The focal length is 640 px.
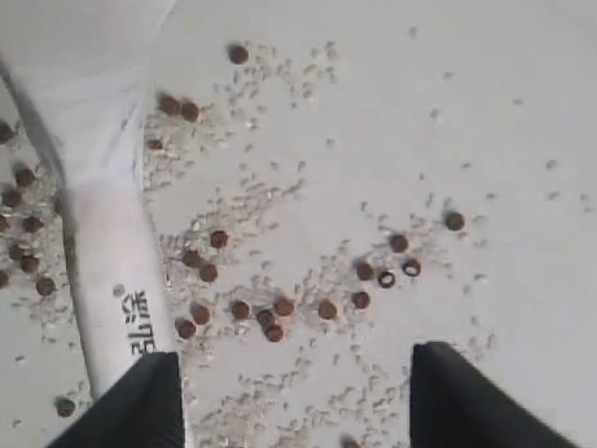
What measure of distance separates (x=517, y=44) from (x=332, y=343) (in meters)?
0.149

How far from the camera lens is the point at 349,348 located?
285 millimetres

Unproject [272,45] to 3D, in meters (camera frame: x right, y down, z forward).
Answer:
(-0.011, -0.076, 0.270)

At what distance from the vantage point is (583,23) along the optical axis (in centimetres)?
26.6

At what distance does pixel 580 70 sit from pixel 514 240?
0.246ft

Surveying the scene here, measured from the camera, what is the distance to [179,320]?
285 millimetres

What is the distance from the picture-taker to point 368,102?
0.272 m

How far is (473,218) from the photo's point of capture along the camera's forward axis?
0.277m

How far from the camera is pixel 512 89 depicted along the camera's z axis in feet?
0.886

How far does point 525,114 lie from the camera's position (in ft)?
0.889

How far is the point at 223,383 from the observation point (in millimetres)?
288

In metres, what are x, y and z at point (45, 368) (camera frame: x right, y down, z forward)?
(-0.114, 0.065, 0.289)

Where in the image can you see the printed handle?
(121, 282)

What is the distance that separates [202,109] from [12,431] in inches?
6.72

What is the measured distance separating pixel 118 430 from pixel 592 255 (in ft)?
0.795
